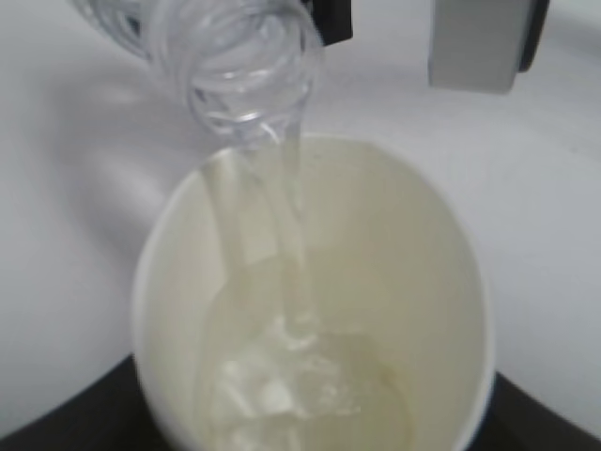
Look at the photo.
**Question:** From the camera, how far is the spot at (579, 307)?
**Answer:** I'd estimate 8.7 in.

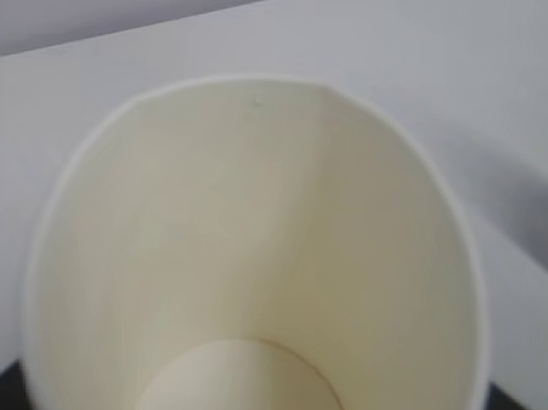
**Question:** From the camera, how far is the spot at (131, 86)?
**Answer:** I'd estimate 14.7 in.

